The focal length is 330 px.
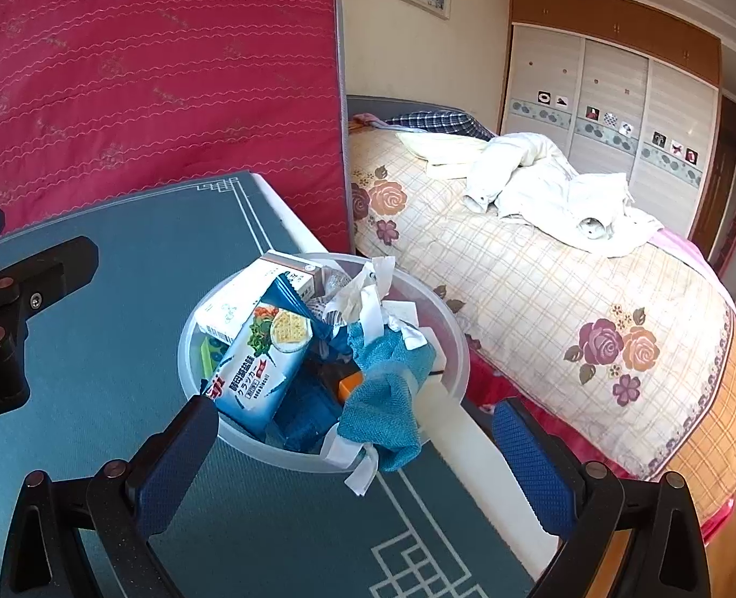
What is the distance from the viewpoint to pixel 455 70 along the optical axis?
219.8cm

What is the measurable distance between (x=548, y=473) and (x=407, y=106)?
2.154 m

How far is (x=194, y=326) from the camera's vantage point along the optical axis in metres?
0.239

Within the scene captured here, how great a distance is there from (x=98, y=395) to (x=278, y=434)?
0.170 m

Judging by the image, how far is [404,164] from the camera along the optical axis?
3.483 ft

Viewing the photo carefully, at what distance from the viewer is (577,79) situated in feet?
7.383

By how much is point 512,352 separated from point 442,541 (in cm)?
75.5

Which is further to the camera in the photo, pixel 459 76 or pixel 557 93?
pixel 557 93

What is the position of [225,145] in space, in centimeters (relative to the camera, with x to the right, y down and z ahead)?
(-34.3, -37.6, 69.5)

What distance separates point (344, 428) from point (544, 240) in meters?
0.897

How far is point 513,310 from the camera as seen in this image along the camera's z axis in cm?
84.8

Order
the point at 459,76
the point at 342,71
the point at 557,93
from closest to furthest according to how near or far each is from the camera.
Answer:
the point at 342,71
the point at 459,76
the point at 557,93

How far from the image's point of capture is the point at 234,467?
7.43 inches

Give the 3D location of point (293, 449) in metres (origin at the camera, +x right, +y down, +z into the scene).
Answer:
(-0.046, 0.094, 0.189)

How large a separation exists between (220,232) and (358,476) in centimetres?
39.2

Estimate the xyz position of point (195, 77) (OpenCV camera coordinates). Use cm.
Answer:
(-40.9, -53.8, 59.0)

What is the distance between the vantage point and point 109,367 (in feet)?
0.748

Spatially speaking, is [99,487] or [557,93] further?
[557,93]

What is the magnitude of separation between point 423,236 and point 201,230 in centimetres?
70.8

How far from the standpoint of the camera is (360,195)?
1039 millimetres

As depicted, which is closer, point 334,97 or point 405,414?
point 405,414

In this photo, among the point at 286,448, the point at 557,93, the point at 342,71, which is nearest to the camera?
the point at 286,448

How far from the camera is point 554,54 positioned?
2268 mm
